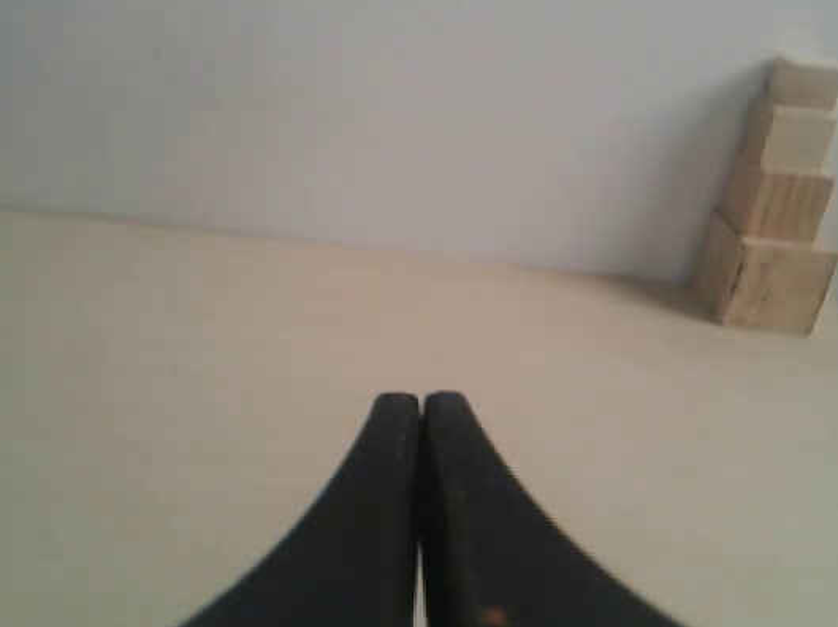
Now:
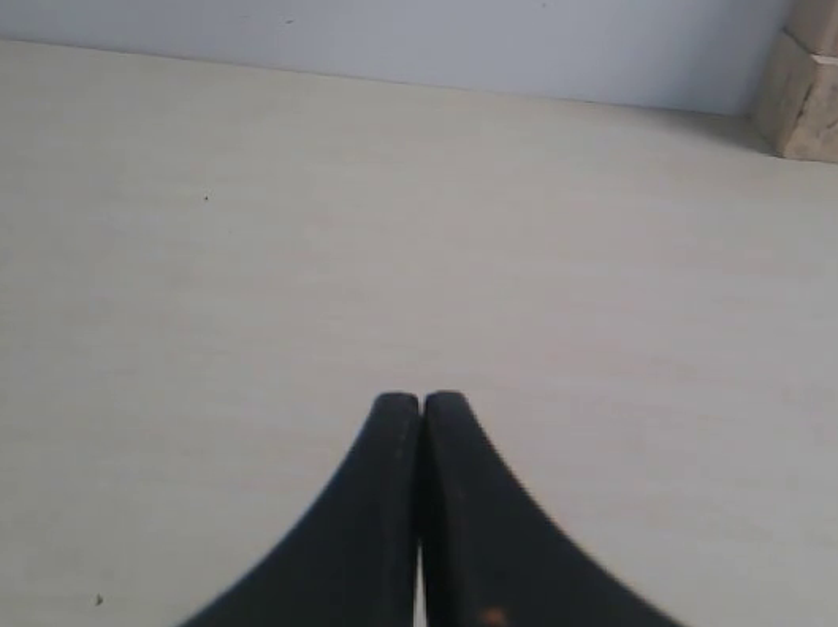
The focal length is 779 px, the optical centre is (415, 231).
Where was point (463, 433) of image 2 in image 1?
on the gripper
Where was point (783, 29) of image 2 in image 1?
[714, 212]
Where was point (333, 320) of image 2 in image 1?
[299, 495]
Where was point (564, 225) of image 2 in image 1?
[520, 394]
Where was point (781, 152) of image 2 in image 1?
[720, 320]
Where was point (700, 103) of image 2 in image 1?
[646, 272]
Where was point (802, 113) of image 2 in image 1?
[736, 287]
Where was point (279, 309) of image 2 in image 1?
[248, 484]
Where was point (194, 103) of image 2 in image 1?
[173, 268]
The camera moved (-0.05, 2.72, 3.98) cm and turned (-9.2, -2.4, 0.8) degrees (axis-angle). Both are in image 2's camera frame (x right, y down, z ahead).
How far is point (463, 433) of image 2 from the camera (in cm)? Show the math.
In image 1: it moves with the camera, so can't triangulate
Depth ≈ 10.0 cm
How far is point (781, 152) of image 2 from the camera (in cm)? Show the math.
In image 1: (720, 320)
Lens distortion: small
With the camera's turn undone = (720, 320) rotated by (9.2, 2.4, -0.8) degrees = (757, 190)
Parallax in y = 190 - 152 = 38 px
Pixels from centre = 190 - 231 = -41 px
Depth = (focal length × move down - pixels from centre × move ahead) / parallax = (779 × 2.72 - (-41) × 3.98) / 38 = (2118.88 - (-163.18)) / 38 = 2282.06 / 38 = 60.1 cm
